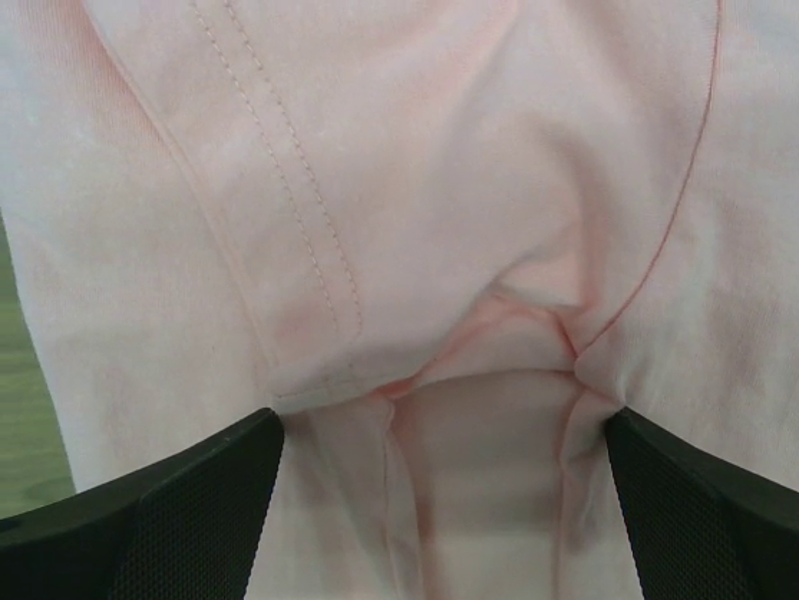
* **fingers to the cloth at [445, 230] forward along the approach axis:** 3 centimeters.
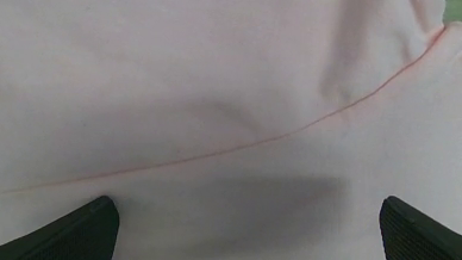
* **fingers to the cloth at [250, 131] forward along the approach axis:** 2 centimeters.
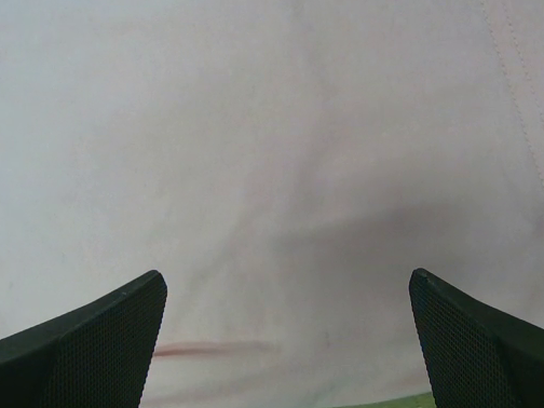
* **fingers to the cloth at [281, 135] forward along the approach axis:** 8 centimeters.
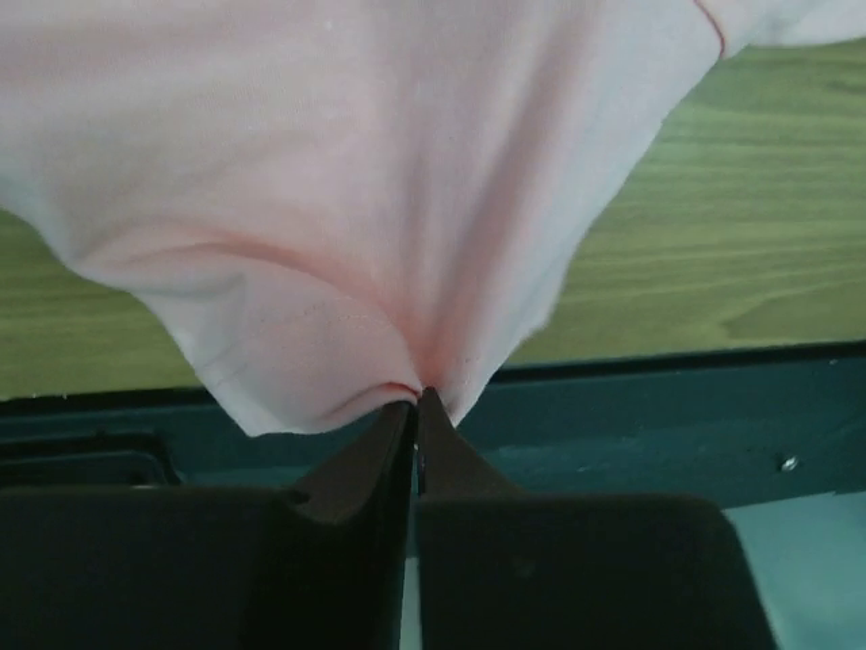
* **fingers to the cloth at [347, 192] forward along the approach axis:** 4 centimeters.
